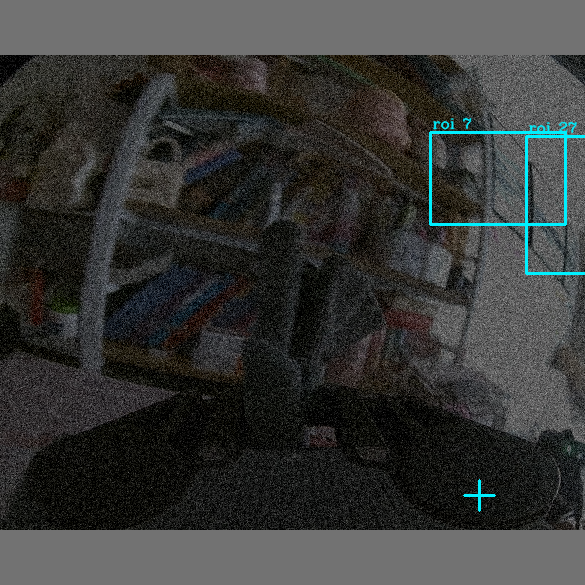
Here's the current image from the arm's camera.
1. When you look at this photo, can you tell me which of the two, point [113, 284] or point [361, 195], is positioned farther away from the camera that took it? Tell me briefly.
Point [361, 195] is farther.
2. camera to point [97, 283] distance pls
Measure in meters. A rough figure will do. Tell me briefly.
Roughly 0.39 metres.
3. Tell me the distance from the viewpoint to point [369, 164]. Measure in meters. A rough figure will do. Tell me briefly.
It's roughly 0.53 metres from the lens.
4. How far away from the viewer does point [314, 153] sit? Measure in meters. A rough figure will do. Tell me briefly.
About 0.53 metres.
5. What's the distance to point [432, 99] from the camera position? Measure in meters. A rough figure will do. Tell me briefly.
Looks like 0.54 metres.
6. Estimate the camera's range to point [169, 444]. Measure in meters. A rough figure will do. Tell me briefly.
Roughly 0.06 metres from the viewpoint.
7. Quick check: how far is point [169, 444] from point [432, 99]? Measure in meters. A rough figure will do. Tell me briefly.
Best guess: 0.92 metres.
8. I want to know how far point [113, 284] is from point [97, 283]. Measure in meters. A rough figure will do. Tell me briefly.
roughly 0.05 metres
